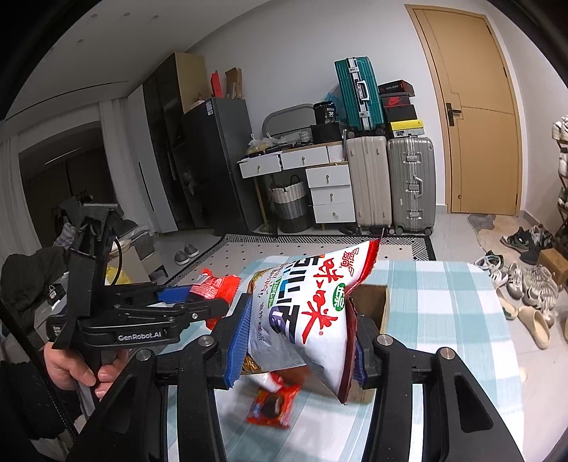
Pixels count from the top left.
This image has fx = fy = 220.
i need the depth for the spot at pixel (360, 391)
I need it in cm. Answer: around 22.3 cm
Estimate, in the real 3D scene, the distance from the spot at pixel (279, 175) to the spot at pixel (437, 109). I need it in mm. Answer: around 1764 mm
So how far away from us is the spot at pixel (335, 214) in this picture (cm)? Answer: around 179.0 cm
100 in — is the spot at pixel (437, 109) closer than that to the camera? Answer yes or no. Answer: yes
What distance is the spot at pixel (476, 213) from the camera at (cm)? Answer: around 160.7 cm
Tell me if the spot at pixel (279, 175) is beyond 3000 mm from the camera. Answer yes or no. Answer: no
